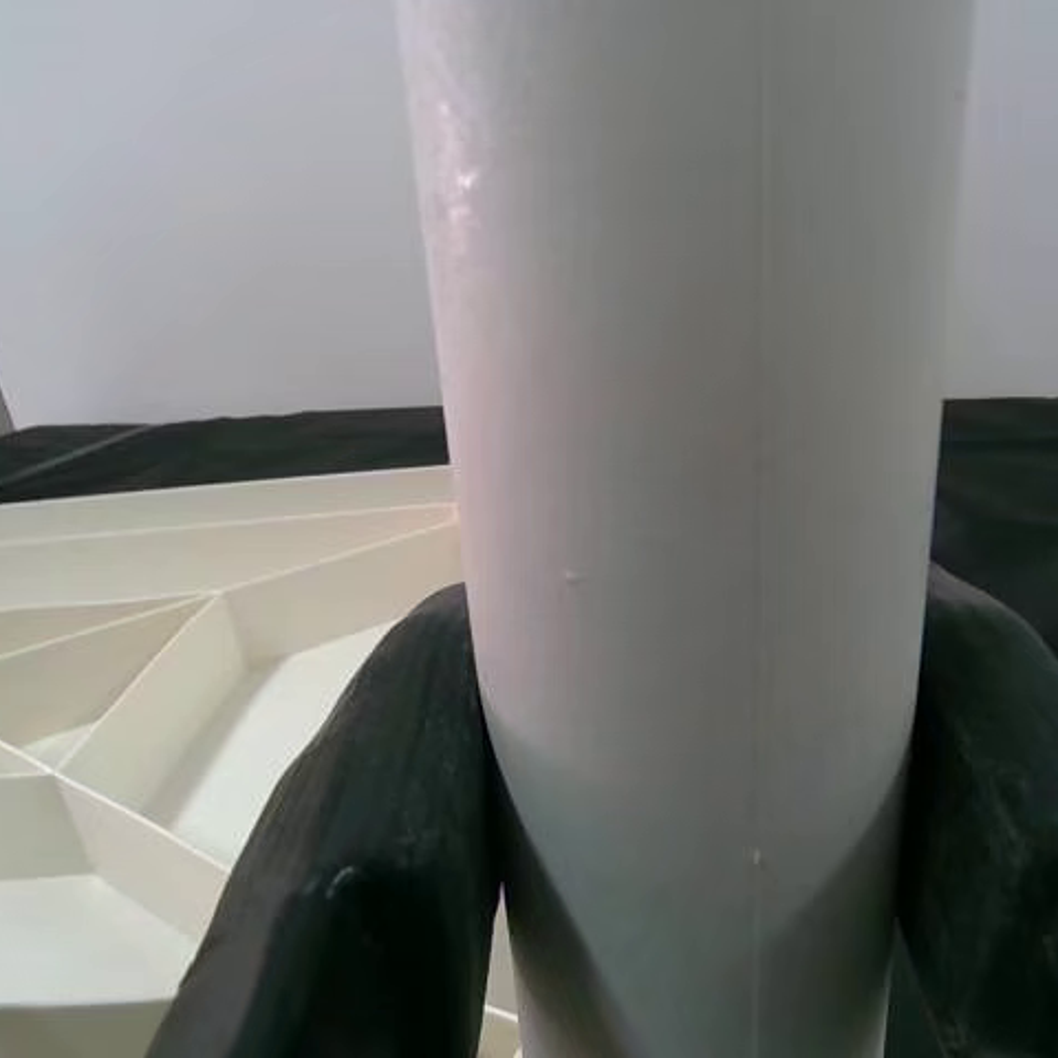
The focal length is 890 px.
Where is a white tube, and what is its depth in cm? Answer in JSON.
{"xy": [686, 199], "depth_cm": 5.3}
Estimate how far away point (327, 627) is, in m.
0.322
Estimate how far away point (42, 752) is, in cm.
27.1
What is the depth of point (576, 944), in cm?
6.8
